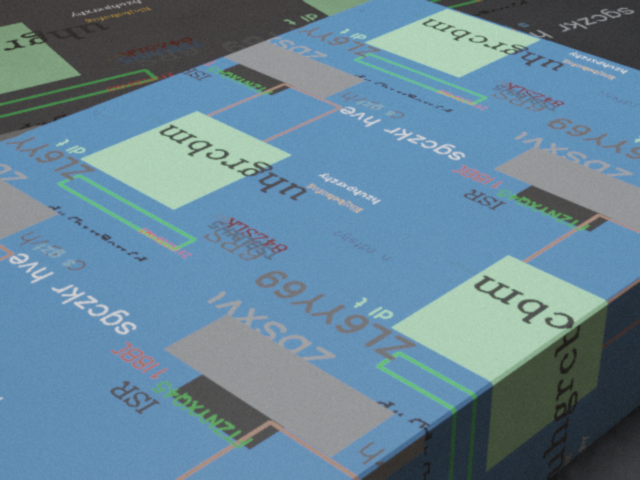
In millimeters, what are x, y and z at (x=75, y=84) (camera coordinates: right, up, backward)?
(-112, 71, -586)

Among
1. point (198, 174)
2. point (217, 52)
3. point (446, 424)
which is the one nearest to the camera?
point (446, 424)

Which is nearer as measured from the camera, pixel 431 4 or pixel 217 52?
pixel 431 4

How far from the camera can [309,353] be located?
1.061 ft

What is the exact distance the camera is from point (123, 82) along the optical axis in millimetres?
588

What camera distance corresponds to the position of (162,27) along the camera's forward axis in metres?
0.644

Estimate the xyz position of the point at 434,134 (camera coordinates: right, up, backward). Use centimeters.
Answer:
(3.8, 3.5, -42.8)

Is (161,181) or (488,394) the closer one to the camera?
(488,394)

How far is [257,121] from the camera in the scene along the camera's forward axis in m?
0.437

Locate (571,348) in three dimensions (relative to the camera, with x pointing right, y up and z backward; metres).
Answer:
(0.066, -0.028, -0.337)

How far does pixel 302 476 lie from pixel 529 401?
75mm

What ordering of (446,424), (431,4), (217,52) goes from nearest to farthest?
(446,424) < (431,4) < (217,52)

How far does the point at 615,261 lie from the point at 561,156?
0.064 metres

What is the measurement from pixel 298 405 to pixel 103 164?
0.454 ft

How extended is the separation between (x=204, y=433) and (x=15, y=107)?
0.307 meters

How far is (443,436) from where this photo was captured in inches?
11.99

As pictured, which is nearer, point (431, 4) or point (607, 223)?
point (607, 223)

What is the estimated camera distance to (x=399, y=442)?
29.4 cm

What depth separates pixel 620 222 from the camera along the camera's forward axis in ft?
1.241

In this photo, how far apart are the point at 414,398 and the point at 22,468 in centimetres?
9.2

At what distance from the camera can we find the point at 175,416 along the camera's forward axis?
302 millimetres

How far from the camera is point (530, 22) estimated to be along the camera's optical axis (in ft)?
2.126

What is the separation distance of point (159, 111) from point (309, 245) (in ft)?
0.338
